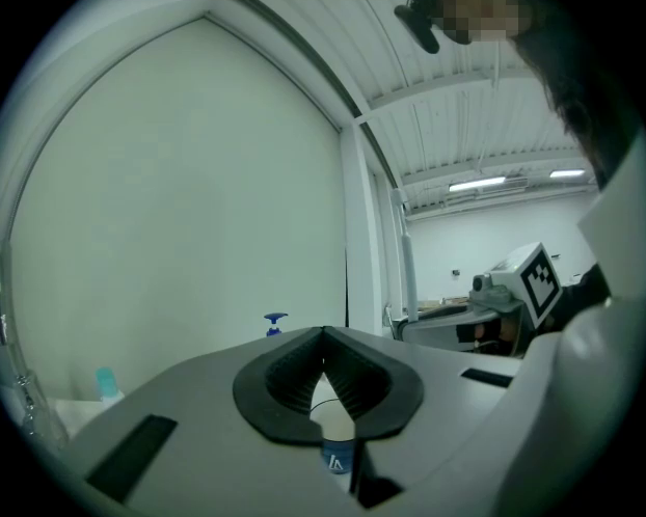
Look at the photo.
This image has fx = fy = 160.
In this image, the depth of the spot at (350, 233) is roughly 45 inches.
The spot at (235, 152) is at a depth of 19 inches.
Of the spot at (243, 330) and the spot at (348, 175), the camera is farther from the spot at (348, 175).
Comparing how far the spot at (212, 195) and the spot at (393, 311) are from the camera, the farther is the spot at (393, 311).
